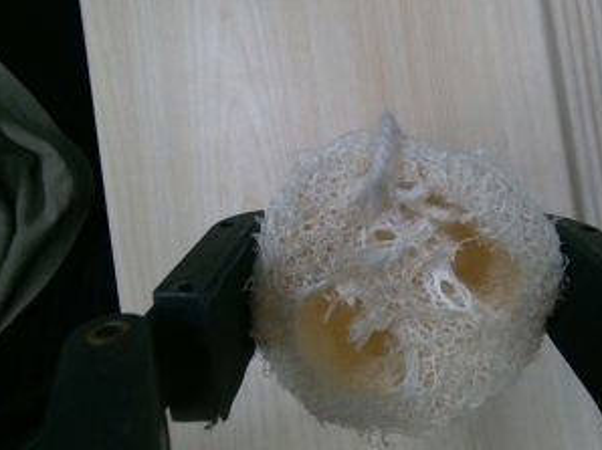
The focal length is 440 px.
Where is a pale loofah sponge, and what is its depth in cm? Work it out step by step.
Location: (409, 273)
Edges: (262, 228), (536, 346)
Size in the image = sqrt((536 - 262)**2 + (346 - 228)**2) = 298 px
Real size ~ 5.2 cm
Distance from the camera = focal length * real size / size in the image = 440 * 5.2 / 298 = 7.7 cm
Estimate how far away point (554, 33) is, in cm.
18.6
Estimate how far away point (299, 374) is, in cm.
7.6
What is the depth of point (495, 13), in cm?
18.9
